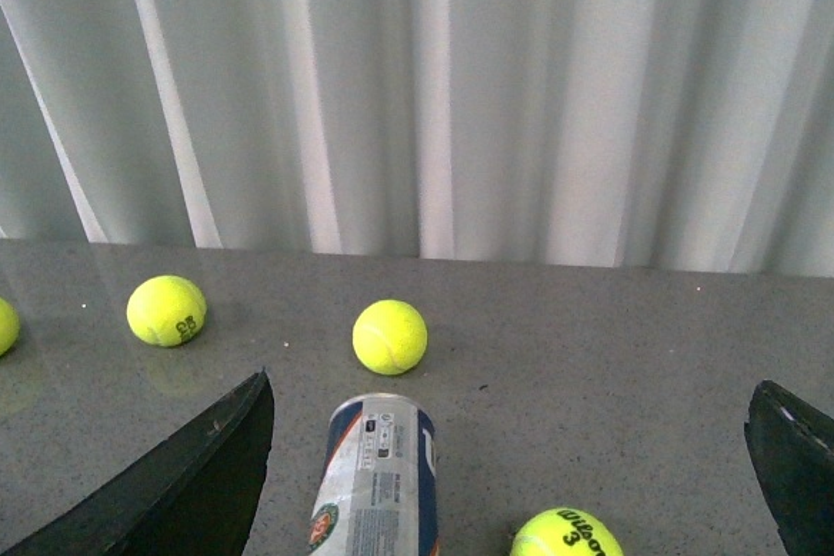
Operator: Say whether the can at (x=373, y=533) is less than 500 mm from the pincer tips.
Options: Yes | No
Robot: Yes
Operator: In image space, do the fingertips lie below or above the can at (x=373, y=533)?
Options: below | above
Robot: above
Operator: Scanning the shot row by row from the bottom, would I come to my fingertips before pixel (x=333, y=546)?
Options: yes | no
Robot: no
